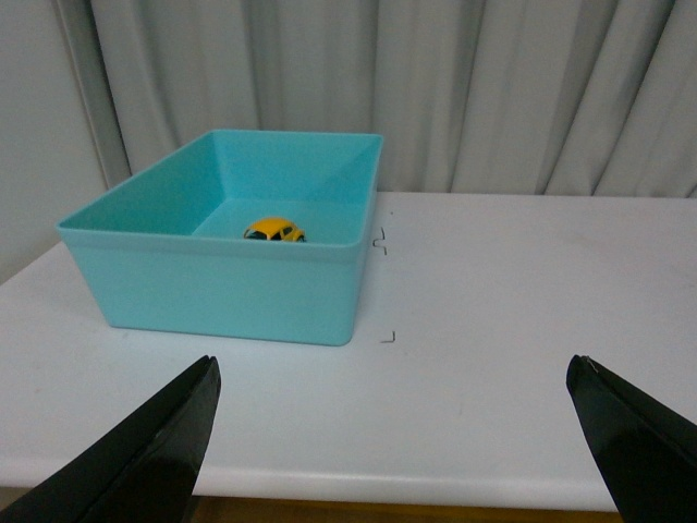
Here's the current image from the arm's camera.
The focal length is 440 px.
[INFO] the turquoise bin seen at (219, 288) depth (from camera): 35.5 centimeters
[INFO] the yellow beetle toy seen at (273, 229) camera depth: 49.7 centimeters
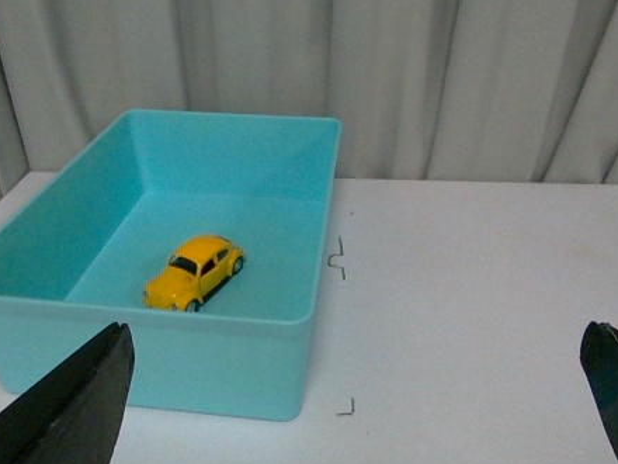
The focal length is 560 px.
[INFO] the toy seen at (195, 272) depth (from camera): 44.9 centimeters
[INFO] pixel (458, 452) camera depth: 38.1 centimeters
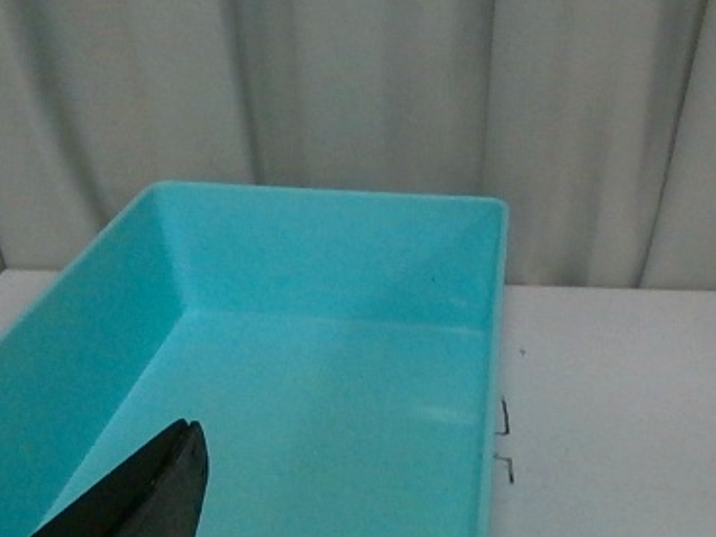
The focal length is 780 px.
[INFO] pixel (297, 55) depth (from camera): 50.6 centimeters
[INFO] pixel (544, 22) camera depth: 47.1 centimeters
